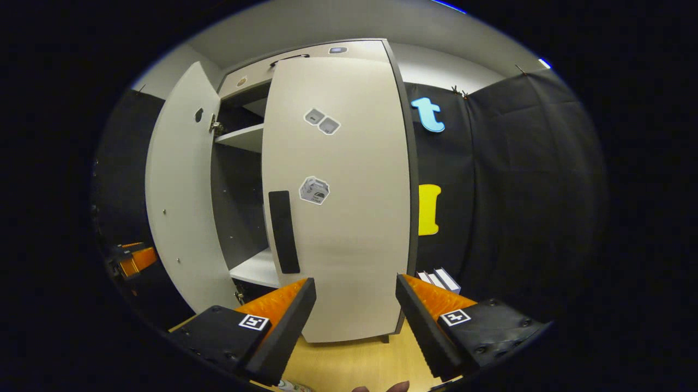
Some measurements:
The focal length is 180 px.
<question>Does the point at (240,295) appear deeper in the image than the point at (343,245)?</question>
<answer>yep</answer>
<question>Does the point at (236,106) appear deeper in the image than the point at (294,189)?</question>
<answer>yep</answer>
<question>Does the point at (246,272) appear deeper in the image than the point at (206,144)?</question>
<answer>yep</answer>
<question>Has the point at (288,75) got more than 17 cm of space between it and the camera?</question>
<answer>yep</answer>
